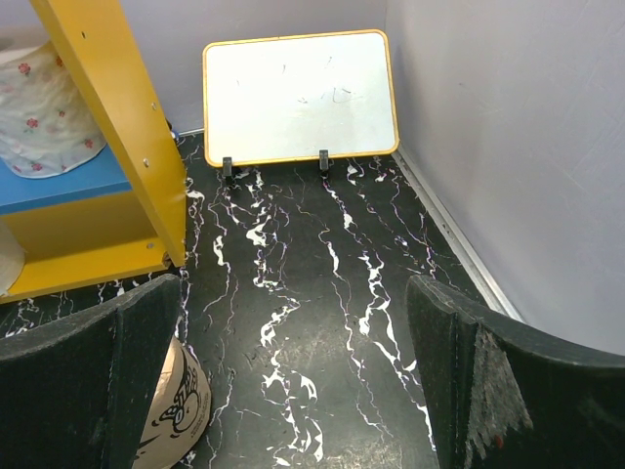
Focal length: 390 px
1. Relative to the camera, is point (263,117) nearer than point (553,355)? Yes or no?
no
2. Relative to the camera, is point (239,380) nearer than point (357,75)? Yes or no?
yes
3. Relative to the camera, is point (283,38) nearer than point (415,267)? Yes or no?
no
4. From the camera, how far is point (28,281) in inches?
18.8 in
